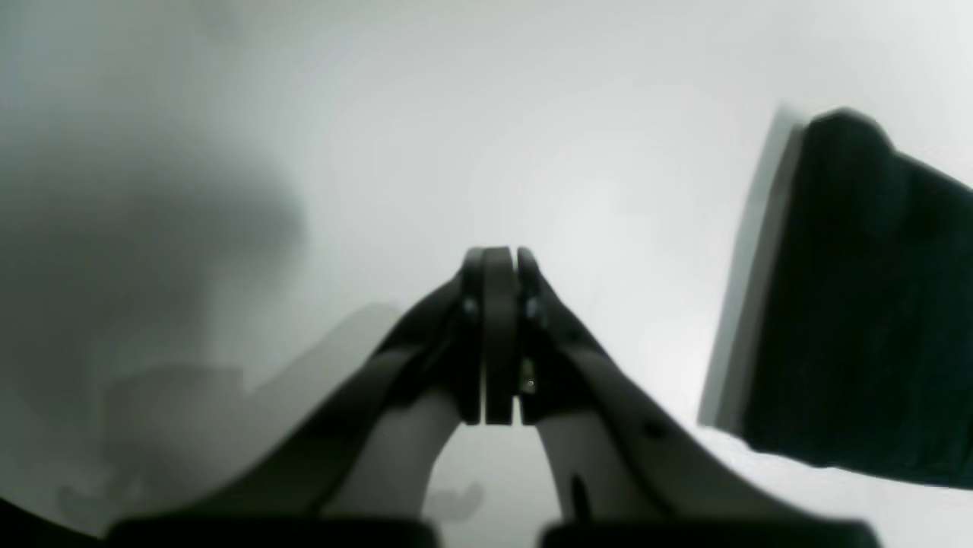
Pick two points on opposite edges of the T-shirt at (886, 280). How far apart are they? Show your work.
Real size: about 17.3 cm
Edges: (854, 470), (908, 158)
Apparent size = sqrt((908 - 854)^2 + (470 - 158)^2) = 317 px
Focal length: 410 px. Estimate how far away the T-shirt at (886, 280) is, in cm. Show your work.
Distance from the camera = focal length * real size / apparent size = 410 * 17.3 / 317 = 22.4 cm
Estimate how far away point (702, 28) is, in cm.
21.1
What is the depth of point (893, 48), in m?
0.222
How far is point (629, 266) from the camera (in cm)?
20.8
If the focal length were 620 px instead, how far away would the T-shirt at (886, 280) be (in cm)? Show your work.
Distance from the camera = focal length * real size / apparent size = 620 * 17.3 / 317 = 33.8 cm
